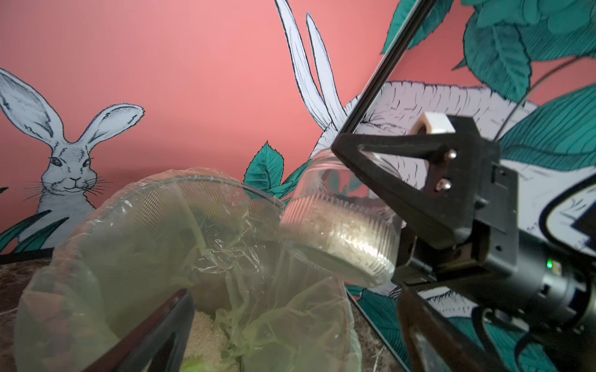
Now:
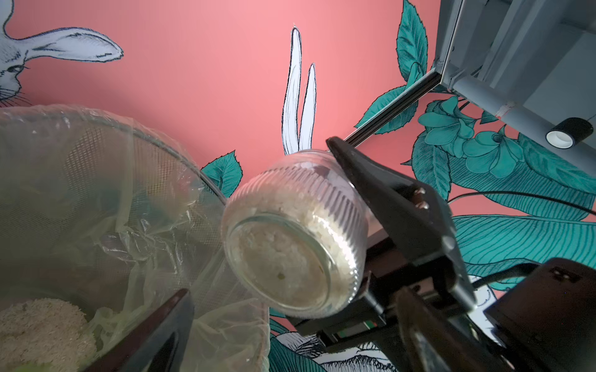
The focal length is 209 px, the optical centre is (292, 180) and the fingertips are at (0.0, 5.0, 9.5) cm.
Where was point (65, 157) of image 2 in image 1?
[141, 223]
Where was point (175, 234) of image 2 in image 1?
[245, 241]
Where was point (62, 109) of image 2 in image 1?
[120, 195]
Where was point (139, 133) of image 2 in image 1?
[181, 178]
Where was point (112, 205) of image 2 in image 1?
[190, 239]
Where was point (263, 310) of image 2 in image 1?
[338, 286]
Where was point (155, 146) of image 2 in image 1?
[198, 181]
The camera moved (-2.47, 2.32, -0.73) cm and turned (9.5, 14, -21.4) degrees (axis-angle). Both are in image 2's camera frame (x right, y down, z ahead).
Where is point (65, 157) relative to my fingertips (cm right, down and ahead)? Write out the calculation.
In image 1: (141, 223)
Lens distortion: small
Corrected for the turn = (141, 223) rotated by (-9.5, -14, 21.4) degrees = (23, 188)
Disparity in x = 23 - 65 = -42 px
Pixels from centre = 23 - 292 = -269 px
Depth = (focal length * move right - pixels from centre * move ahead) / disparity = (209 * (-2.47) - (-269) * (-0.73)) / (-42) = (-516.23 - 196.37) / (-42) = -712.6 / (-42) = 17.0 cm
Right of the camera ≈ -18.6 cm
Down from the camera ≈ -1.7 cm
From the fingertips = (right, down, depth) - fingertips = (-18.6, -1.7, 17.0) - (0.0, 5.0, 9.5) = (-18.6, -6.7, 7.5) cm
Is that point where the fingertips would close? no
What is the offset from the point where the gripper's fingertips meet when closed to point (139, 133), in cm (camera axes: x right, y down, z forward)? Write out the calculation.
In image 1: (181, 178)
Lens distortion: small
Corrected for the turn = (181, 178) rotated by (-9.5, -14, 21.4) degrees = (110, 157)
Disparity in x = 110 - 139 = -29 px
Pixels from centre = 110 - 292 = -182 px
Depth = (focal length * move right - pixels from centre * move ahead) / disparity = (209 * (-2.47) - (-182) * (-0.73)) / (-29) = (-516.23 - 132.86) / (-29) = -649.09 / (-29) = 22.4 cm
Right of the camera ≈ -16.4 cm
Down from the camera ≈ -4.8 cm
From the fingertips = (right, down, depth) - fingertips = (-16.4, -4.8, 22.4) - (0.0, 5.0, 9.5) = (-16.4, -9.8, 12.9) cm
Is that point where the fingertips would close? no
